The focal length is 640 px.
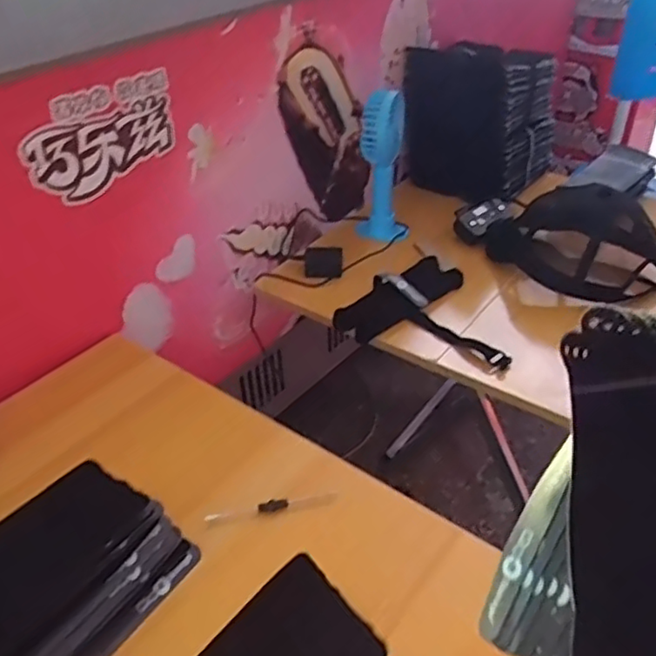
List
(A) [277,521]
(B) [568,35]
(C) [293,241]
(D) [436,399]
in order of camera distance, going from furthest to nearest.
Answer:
(B) [568,35] → (D) [436,399] → (C) [293,241] → (A) [277,521]

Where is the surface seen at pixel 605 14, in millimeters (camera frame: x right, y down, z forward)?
(632, -715, 1469)

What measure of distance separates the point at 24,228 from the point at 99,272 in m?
0.105

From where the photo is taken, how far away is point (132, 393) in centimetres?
69.3

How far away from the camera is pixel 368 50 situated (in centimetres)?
97.4

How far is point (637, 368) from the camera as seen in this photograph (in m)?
0.361

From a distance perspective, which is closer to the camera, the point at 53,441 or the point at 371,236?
the point at 53,441

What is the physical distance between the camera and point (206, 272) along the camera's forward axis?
0.907 m

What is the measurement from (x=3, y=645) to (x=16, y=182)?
45.2 centimetres

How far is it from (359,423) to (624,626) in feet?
3.824

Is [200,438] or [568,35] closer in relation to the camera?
[200,438]

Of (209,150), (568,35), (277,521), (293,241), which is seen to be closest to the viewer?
(277,521)

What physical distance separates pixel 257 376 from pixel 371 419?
32.9cm

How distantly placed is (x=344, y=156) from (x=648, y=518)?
2.652 feet

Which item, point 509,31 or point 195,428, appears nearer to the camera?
point 195,428

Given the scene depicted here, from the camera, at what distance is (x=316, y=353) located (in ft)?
4.682

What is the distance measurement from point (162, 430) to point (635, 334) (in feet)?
1.511

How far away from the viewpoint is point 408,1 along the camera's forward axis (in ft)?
3.299

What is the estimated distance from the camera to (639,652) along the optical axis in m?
0.326

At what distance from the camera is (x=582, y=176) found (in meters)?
1.168

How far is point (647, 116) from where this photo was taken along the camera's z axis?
1.588 metres

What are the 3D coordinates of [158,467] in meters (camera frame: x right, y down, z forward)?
(-0.164, 0.135, 0.624)

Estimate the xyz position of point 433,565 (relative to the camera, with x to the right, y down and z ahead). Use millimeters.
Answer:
(86, 192, 522)
